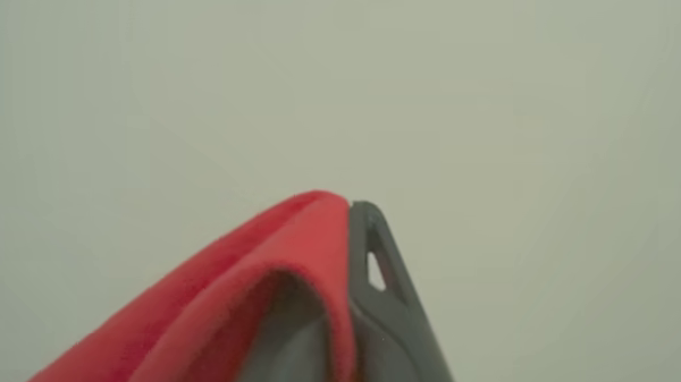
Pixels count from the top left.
**Question:** Has the point at (599, 168) got more than 45 cm of space between it and the camera?
a. Yes
b. No
**Answer:** a

**Question:** How far away from the viewer does the point at (192, 185) sit?
a. 85 cm
b. 38 cm
c. 57 cm
**Answer:** c

**Question:** What's the distance to the point at (553, 126) from the camera position?
a. 8 cm
b. 30 cm
c. 57 cm
d. 16 cm
**Answer:** c

